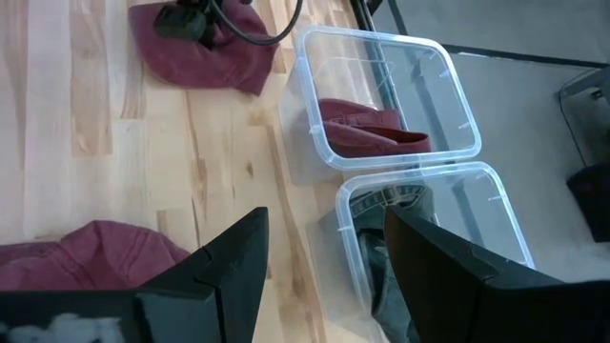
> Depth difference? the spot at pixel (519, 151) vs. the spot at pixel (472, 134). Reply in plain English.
The spot at pixel (519, 151) sits 1.65 meters further back.
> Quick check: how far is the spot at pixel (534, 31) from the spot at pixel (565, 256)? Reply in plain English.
Estimated: 1.99 meters.
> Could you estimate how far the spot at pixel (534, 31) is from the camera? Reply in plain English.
Approximately 2.72 meters.
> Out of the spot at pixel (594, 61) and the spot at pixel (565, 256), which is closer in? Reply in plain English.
Should be the spot at pixel (565, 256).
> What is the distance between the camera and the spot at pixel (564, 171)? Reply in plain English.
I'd estimate 2.21 meters.
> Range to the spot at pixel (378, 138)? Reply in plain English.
Roughly 0.40 meters from the viewpoint.
